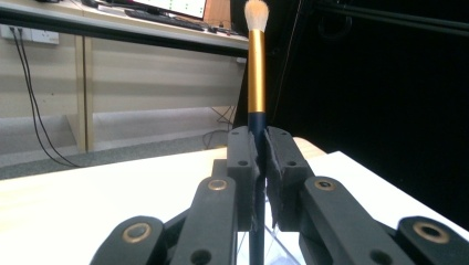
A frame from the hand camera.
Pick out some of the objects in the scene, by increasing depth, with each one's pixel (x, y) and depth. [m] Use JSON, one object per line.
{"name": "wooden desk", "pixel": [59, 218], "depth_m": 0.233}
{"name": "black power cable", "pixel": [20, 48], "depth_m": 0.922}
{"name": "white power outlet", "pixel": [38, 35], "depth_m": 0.941}
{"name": "wooden desk", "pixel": [104, 62], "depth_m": 1.186}
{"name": "black keyboard", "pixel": [145, 16], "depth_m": 1.295}
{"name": "black power cable", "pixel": [222, 118], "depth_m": 2.189}

